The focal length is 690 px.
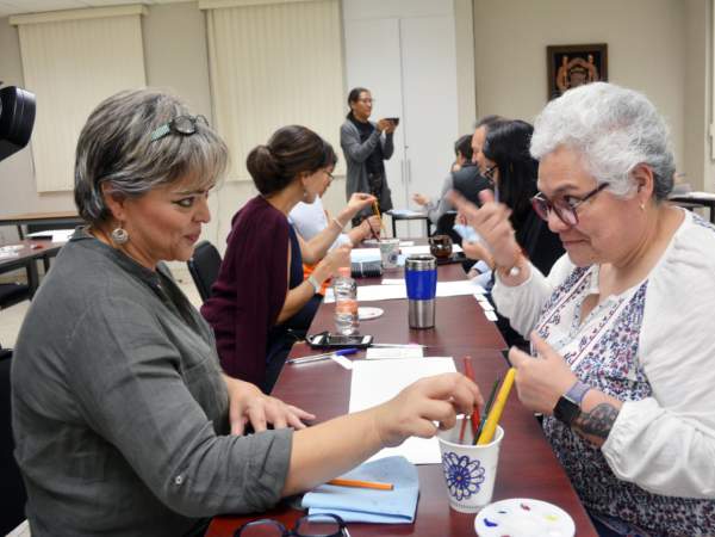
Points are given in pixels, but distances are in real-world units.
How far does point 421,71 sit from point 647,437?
19.7ft

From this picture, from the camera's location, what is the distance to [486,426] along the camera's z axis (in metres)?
1.01

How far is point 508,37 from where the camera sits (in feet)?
23.2

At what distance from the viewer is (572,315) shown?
145 centimetres

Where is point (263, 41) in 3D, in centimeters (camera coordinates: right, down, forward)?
(-92, -223, 678)

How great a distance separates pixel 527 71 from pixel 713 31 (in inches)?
69.9

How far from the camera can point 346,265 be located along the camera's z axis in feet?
9.32

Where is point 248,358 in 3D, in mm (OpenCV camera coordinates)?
(-354, 292, 2247)

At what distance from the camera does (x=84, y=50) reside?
6.96 metres

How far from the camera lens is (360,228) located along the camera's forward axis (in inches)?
131

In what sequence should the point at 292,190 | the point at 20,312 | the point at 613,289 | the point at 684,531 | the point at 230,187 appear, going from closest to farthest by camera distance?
the point at 684,531
the point at 613,289
the point at 292,190
the point at 20,312
the point at 230,187

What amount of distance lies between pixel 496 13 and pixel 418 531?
6.95 m

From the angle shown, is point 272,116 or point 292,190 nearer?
point 292,190

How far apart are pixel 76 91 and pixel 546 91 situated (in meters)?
4.82

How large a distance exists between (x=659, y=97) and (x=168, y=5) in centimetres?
511

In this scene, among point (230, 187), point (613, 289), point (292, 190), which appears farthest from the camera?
point (230, 187)

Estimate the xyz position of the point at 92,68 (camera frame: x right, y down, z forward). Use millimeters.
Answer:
(-2661, -2005, 7002)

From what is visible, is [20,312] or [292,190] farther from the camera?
[20,312]

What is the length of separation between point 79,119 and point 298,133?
530 cm

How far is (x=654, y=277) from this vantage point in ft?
3.80

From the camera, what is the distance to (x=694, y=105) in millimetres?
6925

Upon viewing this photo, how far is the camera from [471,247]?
2.32 metres

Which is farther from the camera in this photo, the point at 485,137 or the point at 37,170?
the point at 37,170
